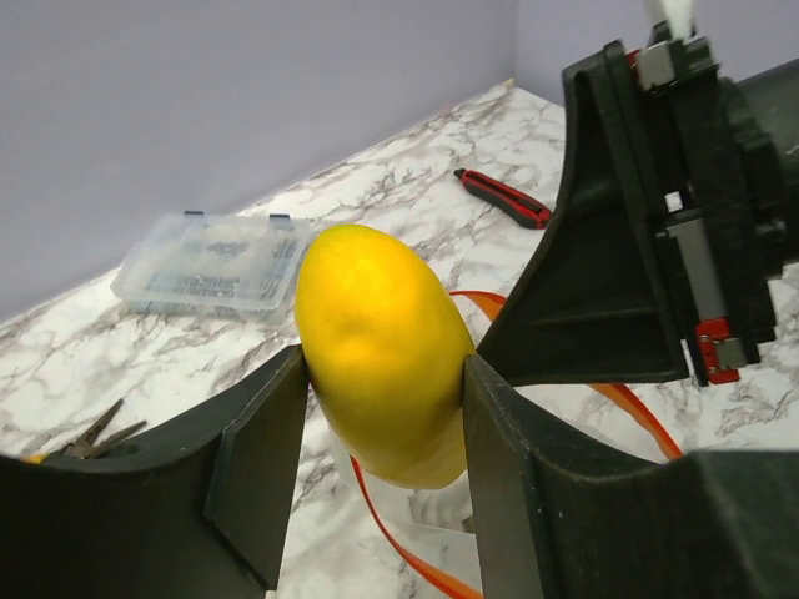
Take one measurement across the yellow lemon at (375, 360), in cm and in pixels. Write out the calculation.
Physical size ≈ 4.9 cm
Edge pixels: (314, 383), (466, 327)
Apparent size = √((466 − 314)² + (383 − 327)²) = 162 px
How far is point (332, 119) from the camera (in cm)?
70.0
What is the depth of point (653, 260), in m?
0.141
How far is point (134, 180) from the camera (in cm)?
58.1
